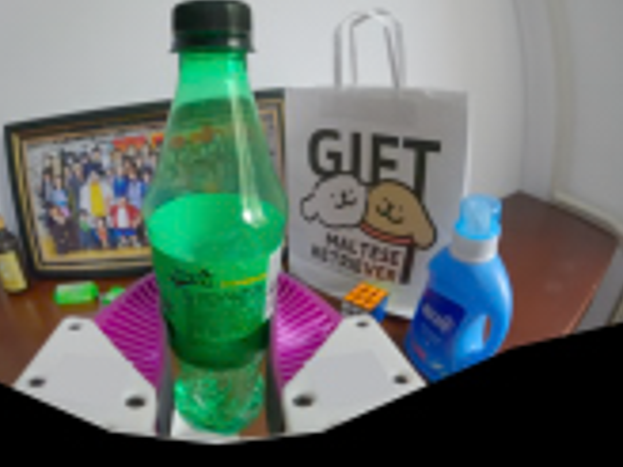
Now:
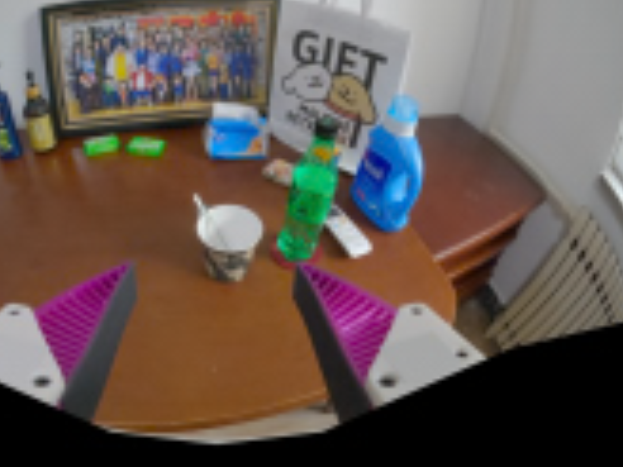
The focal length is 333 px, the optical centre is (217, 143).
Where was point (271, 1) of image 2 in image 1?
[276, 100]
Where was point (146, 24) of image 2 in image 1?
[124, 146]
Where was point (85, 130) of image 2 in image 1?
[63, 274]
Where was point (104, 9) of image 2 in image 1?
[74, 128]
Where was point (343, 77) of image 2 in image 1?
[382, 187]
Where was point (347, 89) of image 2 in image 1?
[390, 203]
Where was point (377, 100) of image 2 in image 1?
[435, 210]
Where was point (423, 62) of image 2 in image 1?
[475, 142]
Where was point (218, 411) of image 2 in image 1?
out of view
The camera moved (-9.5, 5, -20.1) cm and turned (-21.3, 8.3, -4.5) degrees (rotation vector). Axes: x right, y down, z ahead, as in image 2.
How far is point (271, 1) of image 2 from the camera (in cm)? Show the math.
Same point in image 1: (276, 100)
Lens distortion: too large to triangulate
Depth ≈ 80.2 cm
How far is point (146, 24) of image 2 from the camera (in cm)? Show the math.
Same point in image 1: (124, 146)
Lens distortion: too large to triangulate
Depth ≈ 77.9 cm
